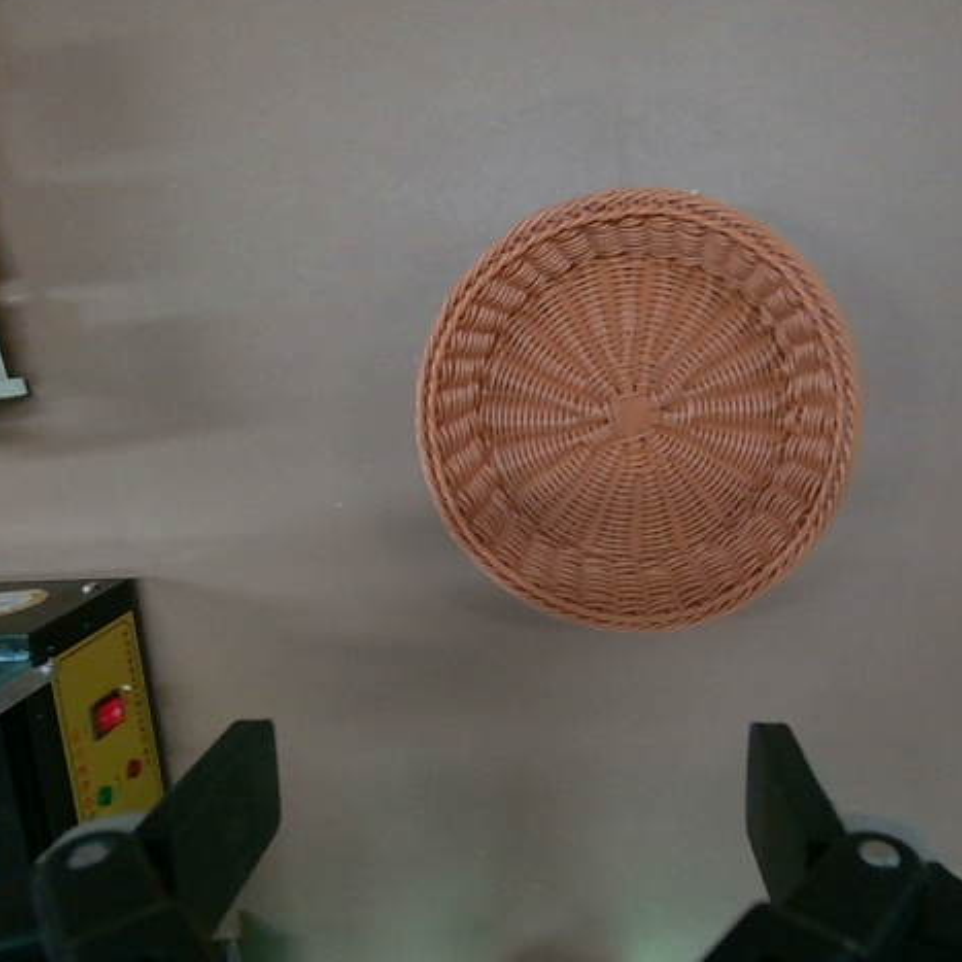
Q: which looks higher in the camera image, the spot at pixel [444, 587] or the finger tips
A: the spot at pixel [444, 587]
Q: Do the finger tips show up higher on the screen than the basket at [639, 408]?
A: no
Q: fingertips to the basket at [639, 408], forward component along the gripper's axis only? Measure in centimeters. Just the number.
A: 41.7
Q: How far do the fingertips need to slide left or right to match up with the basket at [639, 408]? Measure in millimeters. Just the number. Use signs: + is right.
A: 58
